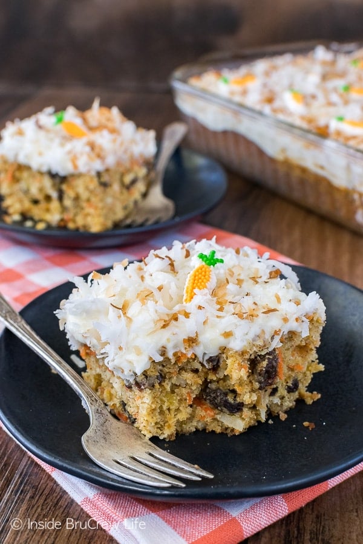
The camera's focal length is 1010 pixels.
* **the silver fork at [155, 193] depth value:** 518 mm.
